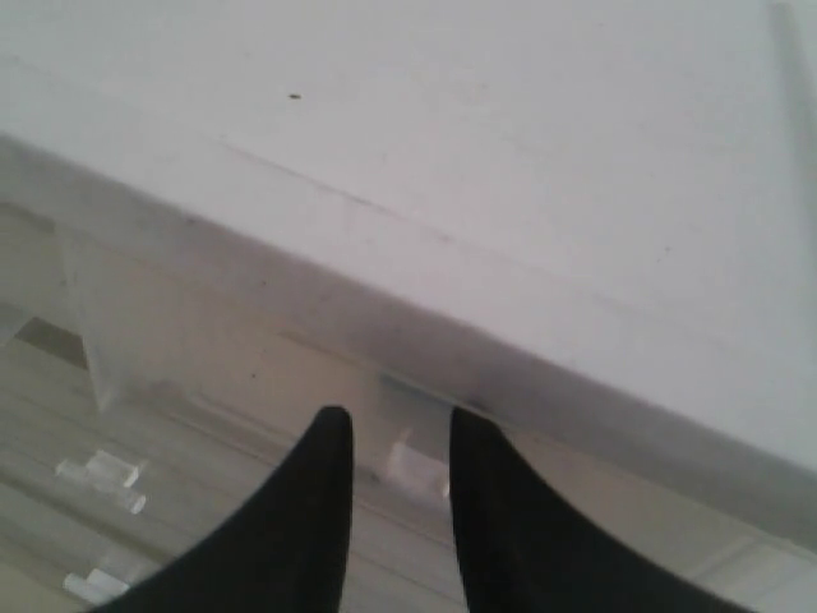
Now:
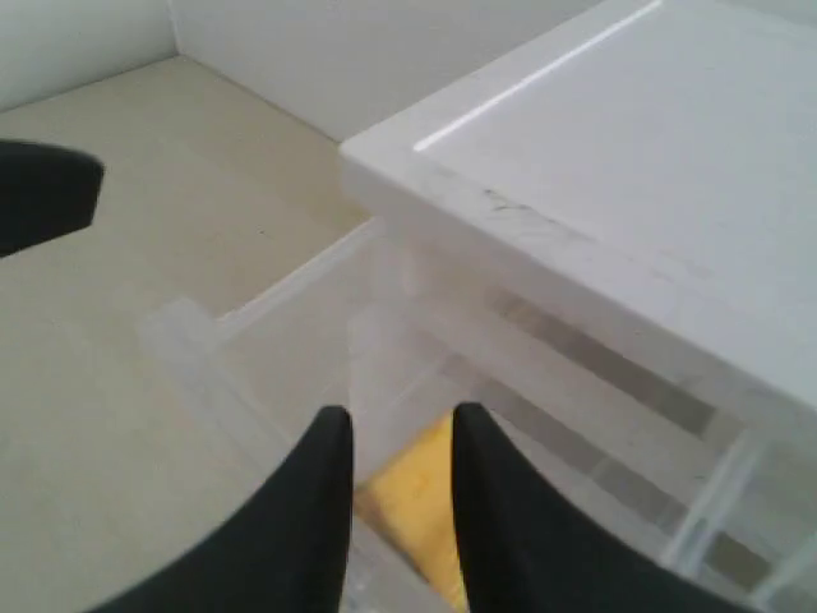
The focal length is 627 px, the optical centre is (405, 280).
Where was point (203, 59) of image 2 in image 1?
out of view
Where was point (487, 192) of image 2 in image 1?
out of view
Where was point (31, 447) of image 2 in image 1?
out of view
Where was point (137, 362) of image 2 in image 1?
out of view
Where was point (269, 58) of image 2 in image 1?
out of view
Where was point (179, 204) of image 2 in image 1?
out of view
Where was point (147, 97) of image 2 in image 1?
out of view
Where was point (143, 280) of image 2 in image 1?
out of view
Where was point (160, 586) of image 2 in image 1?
on the gripper
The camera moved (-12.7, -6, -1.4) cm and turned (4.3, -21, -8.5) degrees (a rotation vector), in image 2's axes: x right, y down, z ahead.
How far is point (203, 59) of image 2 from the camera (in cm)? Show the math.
Same point in image 1: out of view, so can't triangulate
Depth by eye ~ 73.3 cm
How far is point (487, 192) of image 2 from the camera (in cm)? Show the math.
Same point in image 1: out of view, so can't triangulate
Depth by eye ~ 20.5 cm
